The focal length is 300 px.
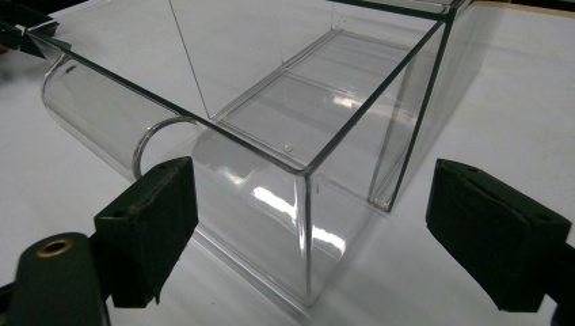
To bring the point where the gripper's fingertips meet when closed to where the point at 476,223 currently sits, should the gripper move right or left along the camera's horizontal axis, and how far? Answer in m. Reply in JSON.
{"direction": "right", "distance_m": 0.041}

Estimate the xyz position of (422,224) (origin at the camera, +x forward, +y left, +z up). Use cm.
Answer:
(16.6, -7.7, -3.5)

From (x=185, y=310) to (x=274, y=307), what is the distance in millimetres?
45

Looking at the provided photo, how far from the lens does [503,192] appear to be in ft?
0.242

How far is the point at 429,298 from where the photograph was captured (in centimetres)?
14.0

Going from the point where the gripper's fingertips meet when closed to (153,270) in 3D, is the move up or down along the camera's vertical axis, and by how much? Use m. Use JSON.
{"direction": "down", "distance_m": 0.019}

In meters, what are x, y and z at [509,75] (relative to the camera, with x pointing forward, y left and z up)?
(0.257, -0.195, 0.077)

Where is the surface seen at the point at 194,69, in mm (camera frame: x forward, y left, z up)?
(204, 64, 64)

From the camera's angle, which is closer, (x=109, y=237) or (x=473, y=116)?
(x=109, y=237)

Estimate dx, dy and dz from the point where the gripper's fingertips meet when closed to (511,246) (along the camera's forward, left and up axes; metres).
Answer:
(-0.045, -0.043, -0.013)

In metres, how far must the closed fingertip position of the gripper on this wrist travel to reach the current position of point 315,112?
0.135

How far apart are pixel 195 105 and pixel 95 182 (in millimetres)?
97

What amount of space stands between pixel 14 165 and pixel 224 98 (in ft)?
0.548

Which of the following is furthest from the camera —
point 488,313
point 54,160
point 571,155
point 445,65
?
point 54,160

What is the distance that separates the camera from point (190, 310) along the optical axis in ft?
0.476

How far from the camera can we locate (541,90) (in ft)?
0.787

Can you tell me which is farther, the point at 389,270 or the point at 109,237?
the point at 389,270

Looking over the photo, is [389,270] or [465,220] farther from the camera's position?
[389,270]

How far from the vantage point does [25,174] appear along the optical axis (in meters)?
0.216

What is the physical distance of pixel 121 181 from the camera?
204mm

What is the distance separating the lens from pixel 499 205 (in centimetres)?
7.0

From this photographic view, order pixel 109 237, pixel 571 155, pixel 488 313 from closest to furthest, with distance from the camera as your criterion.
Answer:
pixel 109 237 → pixel 488 313 → pixel 571 155

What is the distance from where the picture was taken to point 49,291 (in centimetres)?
5.0

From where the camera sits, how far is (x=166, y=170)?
0.084 m

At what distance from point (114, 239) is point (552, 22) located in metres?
0.444

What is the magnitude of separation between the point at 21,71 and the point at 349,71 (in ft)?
1.160
